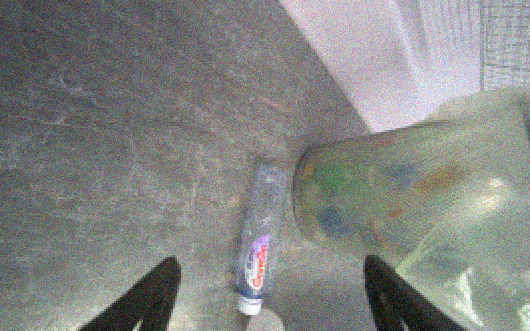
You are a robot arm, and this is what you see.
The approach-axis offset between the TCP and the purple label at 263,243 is 115 mm.
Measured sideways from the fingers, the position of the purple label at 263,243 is 4 mm to the left.
